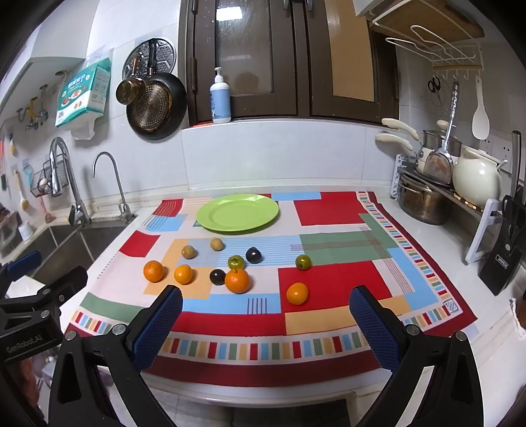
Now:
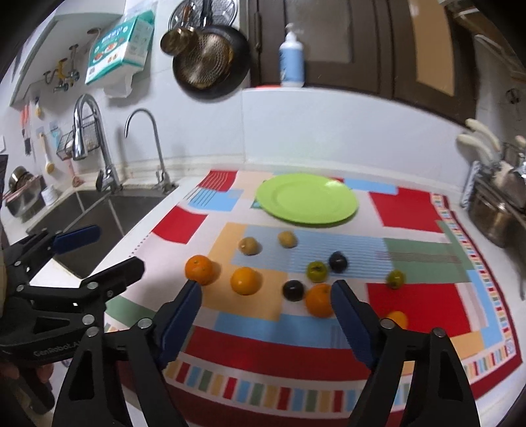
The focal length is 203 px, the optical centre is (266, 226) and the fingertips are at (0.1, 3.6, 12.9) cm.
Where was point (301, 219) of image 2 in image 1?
[230, 229]
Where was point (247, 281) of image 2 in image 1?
[185, 273]
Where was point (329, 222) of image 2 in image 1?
[250, 228]
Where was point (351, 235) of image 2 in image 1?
[270, 236]
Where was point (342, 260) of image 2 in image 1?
[256, 253]
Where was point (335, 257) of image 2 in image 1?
[250, 251]
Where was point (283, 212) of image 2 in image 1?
[217, 226]
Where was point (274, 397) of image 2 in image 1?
[205, 349]
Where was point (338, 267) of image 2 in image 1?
[254, 259]
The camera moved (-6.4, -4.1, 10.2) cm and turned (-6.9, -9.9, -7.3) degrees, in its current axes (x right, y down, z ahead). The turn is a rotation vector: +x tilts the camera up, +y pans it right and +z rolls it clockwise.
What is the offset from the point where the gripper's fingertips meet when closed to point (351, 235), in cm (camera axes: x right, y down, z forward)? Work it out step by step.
Same point in image 1: (270, 236)
Lens distortion: too large to triangulate
Depth ≈ 33.7 cm
Right of the camera ≈ 15.2 cm
Down from the camera ≈ 1.7 cm
Offset = (right, down, depth) − fingertips = (15.2, 1.7, 33.7) − (0.1, 3.6, 12.9) = (15.1, -1.9, 20.8) cm
Would the fingertips close on that exact spot? no
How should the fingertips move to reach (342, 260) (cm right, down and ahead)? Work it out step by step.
Same point in image 1: (256, 253)
Lens distortion: too large to triangulate
Depth ≈ 25.8 cm
Right of the camera ≈ 10.3 cm
Down from the camera ≈ 4.7 cm
Offset = (right, down, depth) − fingertips = (10.3, 4.7, 25.8) − (0.1, 3.6, 12.9) = (10.2, 1.1, 12.9) cm
Would the fingertips close on that exact spot? no
